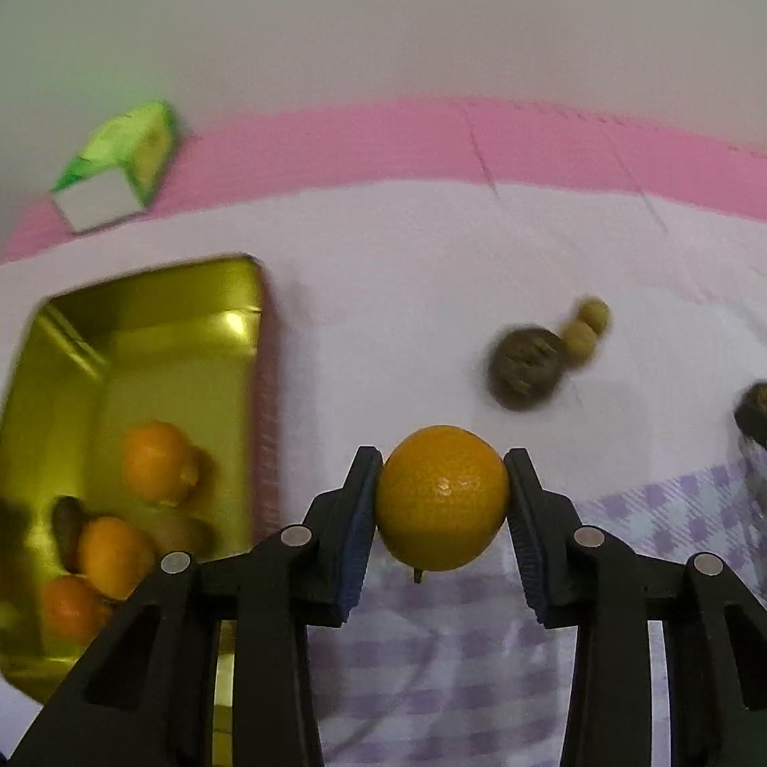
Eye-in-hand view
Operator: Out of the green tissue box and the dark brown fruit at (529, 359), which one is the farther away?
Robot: the green tissue box
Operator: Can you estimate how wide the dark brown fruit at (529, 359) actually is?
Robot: 36 mm
